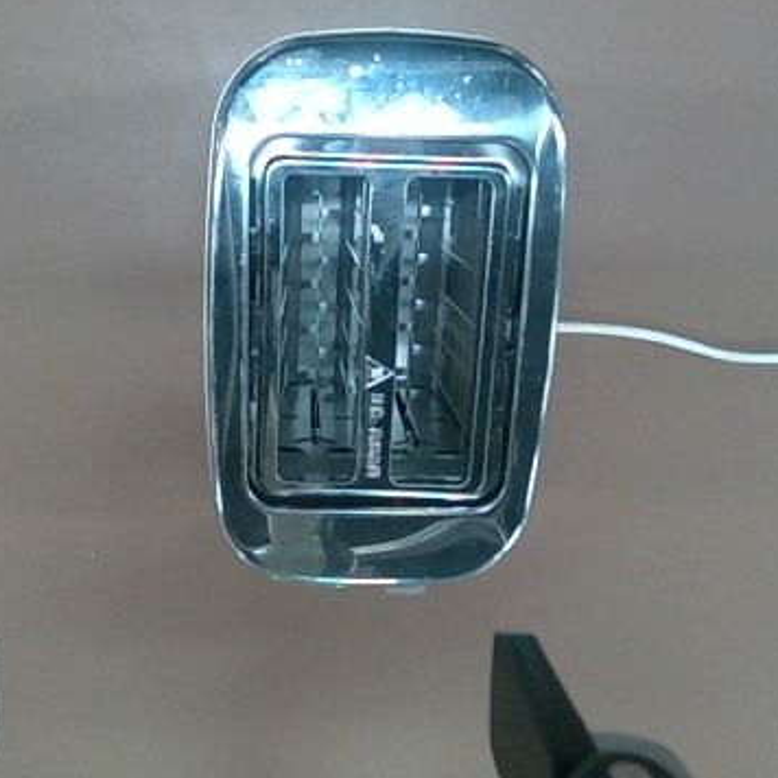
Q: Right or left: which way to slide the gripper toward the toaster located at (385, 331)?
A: Right, I think.
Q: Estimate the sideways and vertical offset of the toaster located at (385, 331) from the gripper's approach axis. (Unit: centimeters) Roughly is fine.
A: The gripper should go 5 cm to the right and 4 cm up.
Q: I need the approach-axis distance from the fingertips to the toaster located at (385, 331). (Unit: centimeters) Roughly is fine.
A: 23 cm in the pointing direction.
